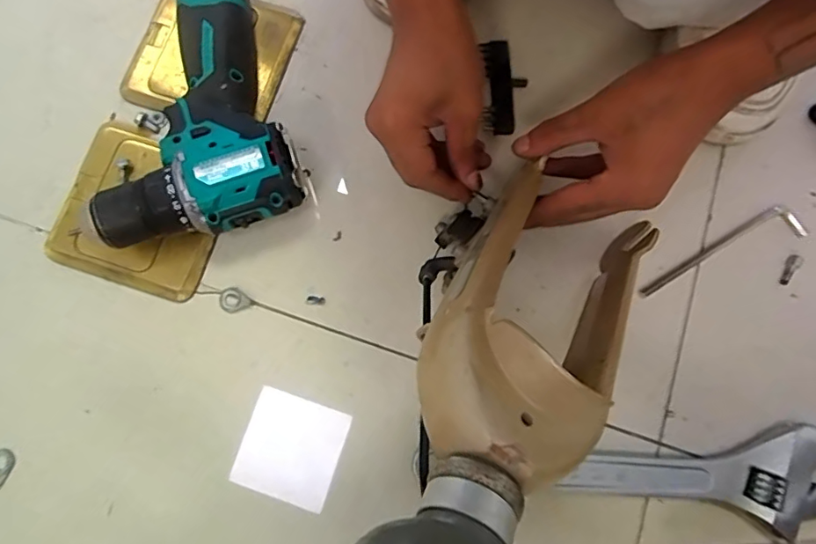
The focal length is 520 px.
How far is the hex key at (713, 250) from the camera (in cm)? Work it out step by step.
Opposite edges: (637, 292), (805, 228)
Physical size ≈ 13.5 cm
Apparent size = √((805 − 637)² + (292 − 228)²) = 180 px
Distance from the camera = focal length × physical size / apparent size = 520 × 13.5 / 180 = 39.0 cm
